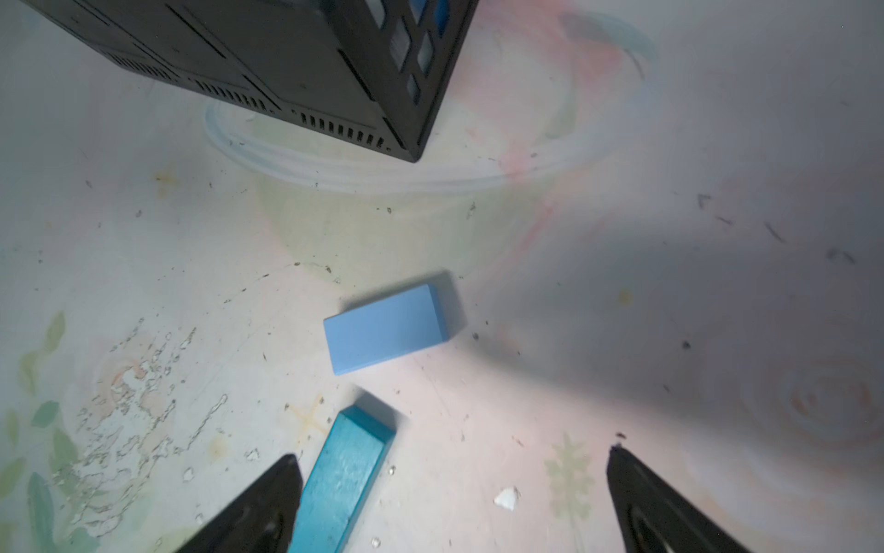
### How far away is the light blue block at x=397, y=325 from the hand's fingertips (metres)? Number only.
0.075

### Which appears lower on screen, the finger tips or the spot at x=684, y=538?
the spot at x=684, y=538

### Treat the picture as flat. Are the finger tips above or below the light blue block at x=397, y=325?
below

